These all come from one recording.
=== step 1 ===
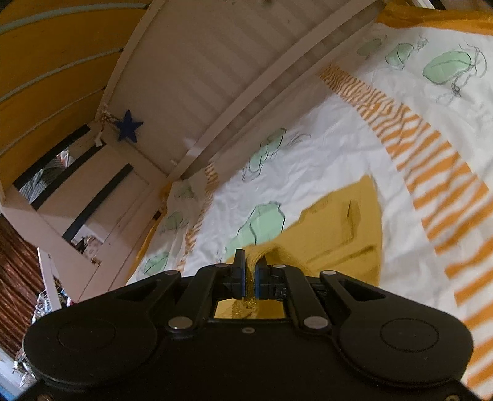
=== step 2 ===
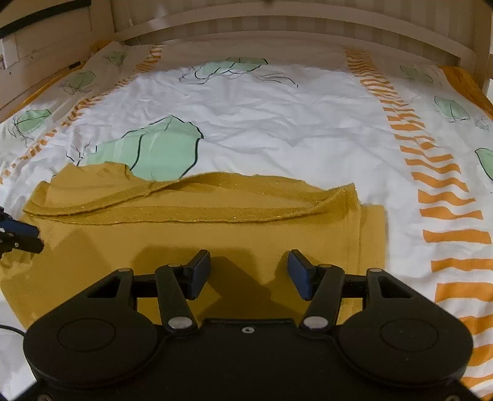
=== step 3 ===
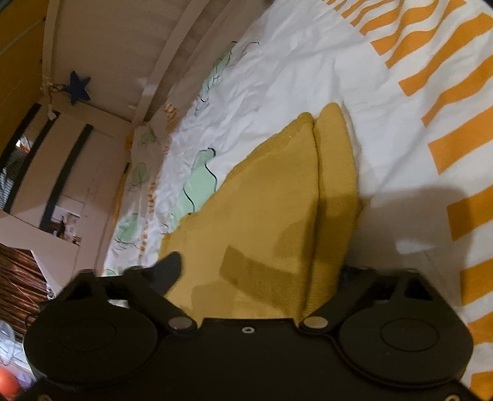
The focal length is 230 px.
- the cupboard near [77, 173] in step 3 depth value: 1.041 metres.
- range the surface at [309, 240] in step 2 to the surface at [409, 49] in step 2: 0.996 metres.
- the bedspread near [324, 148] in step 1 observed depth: 0.545 metres.
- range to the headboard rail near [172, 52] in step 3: 0.870 metres.
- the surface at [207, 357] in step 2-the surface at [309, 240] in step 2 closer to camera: The surface at [207, 357] in step 2.
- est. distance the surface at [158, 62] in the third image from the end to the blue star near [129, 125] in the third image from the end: 0.499 metres.
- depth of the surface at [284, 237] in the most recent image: 0.147 metres.
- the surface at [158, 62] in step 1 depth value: 1.089 metres.
